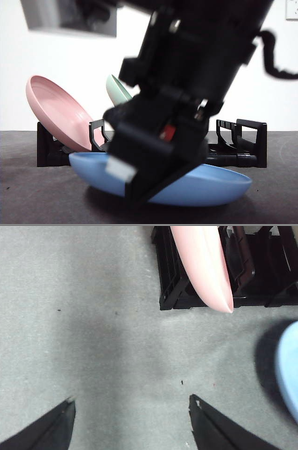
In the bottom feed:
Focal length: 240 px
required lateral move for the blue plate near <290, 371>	right
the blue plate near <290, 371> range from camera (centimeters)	32.9
